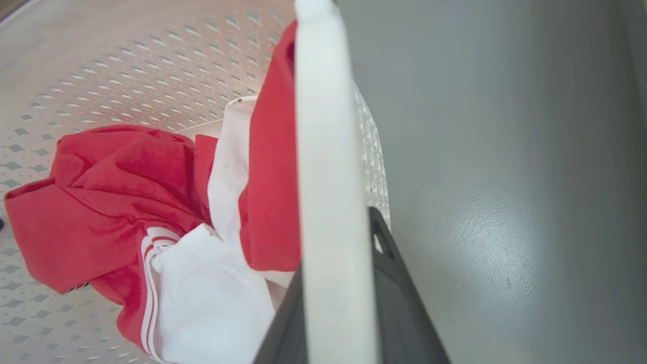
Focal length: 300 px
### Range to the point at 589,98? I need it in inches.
6.0

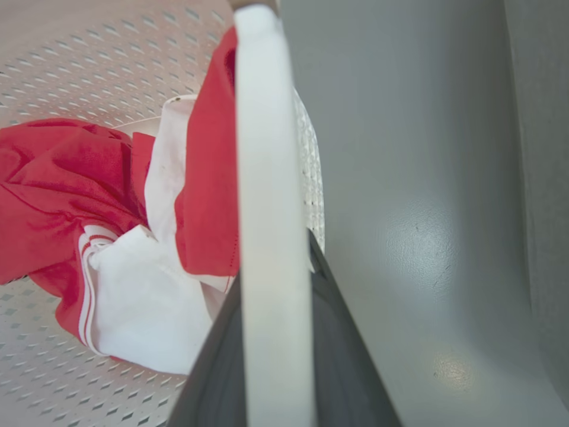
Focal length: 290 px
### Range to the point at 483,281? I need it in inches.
6.5

